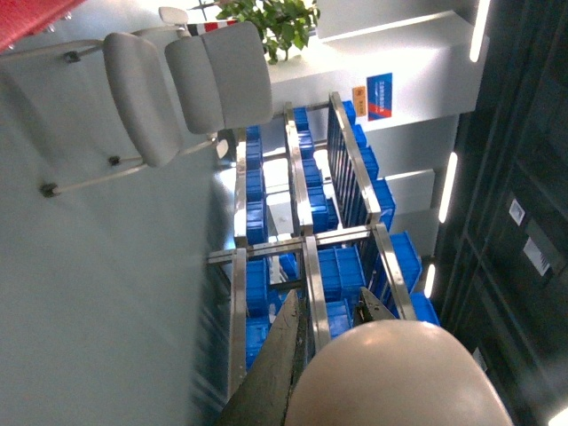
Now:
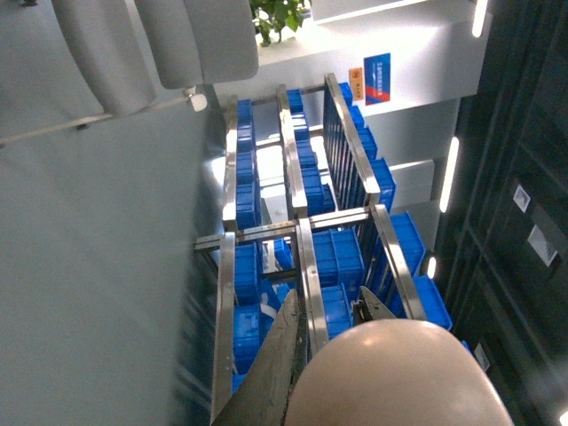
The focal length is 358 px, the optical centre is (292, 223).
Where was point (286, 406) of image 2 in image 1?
on the gripper
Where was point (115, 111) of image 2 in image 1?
[155, 165]
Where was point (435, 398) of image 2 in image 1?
on the gripper
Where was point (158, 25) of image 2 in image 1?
[187, 80]
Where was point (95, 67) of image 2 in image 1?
[141, 131]
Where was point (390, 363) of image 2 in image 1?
on the gripper
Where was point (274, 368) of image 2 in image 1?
on the gripper
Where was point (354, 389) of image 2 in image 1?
on the gripper
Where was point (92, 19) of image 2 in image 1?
[139, 92]
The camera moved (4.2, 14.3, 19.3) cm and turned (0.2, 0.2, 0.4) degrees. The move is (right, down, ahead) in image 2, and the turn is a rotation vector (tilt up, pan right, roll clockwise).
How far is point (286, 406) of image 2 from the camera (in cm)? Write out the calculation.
Match in image 1: it moves with the camera, so can't triangulate
Estimated depth ≈ 6.8 cm
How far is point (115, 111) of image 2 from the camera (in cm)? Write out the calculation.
Match in image 1: (155, 165)
Lens distortion: small
Corrected for the turn = (155, 165) rotated by (-0.2, -0.2, -0.4) degrees = (153, 167)
Disparity in y = 167 − 111 = 56 px
Pixels from centre = 167 − 223 = -56 px
Depth = (focal length × move down − pixels from centre × move ahead) ÷ disparity = (358 × 14.3 − (-56) × 19.3) ÷ 56 = (5119.4 − (-1080.8)) ÷ 56 = 6200.2 ÷ 56 = 110.7 cm
